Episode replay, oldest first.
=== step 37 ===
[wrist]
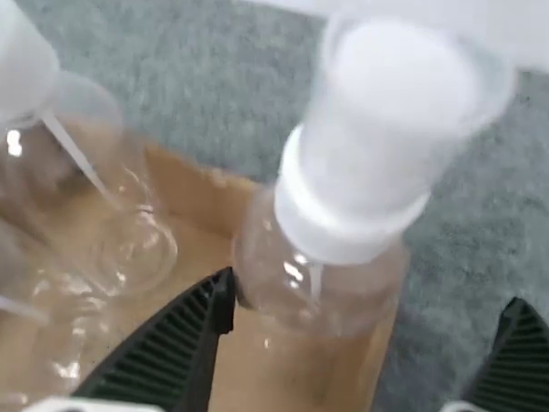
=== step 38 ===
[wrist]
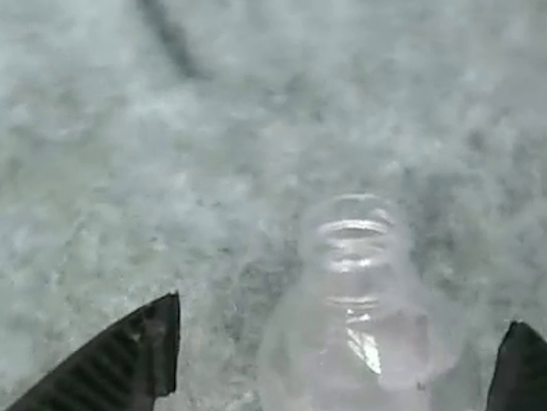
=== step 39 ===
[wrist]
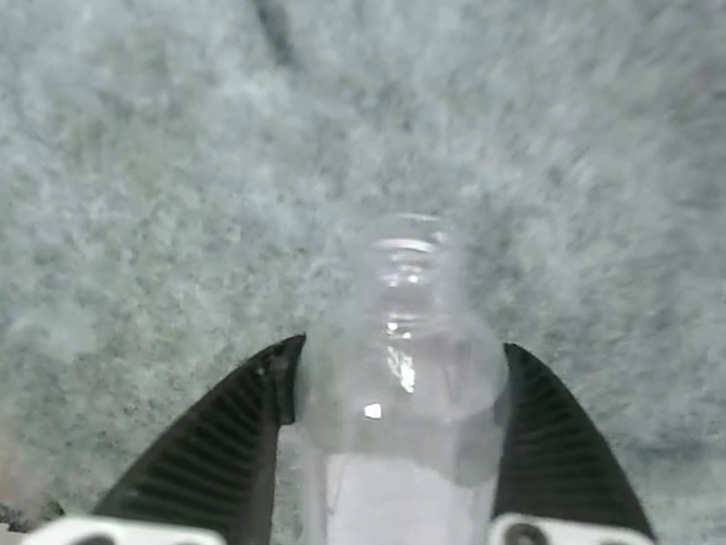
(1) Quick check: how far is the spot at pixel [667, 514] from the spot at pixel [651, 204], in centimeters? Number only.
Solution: 9
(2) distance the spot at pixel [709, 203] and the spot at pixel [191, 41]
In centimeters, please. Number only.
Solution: 11
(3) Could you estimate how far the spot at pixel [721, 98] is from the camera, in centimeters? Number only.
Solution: 11
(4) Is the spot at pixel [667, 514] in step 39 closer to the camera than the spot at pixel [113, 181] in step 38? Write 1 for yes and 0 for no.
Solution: 0
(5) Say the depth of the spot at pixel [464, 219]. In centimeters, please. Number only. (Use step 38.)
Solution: 13
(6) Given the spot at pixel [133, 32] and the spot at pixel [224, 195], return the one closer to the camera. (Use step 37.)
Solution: spot at pixel [224, 195]
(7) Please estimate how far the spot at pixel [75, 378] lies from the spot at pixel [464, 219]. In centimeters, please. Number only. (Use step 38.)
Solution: 8
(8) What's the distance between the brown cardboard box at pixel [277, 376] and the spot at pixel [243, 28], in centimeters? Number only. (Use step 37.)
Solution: 20
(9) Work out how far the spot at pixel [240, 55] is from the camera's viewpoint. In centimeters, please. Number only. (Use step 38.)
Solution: 12
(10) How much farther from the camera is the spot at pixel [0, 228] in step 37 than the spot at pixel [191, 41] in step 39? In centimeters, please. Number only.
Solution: 8
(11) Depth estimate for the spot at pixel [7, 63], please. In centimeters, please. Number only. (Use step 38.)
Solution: 12
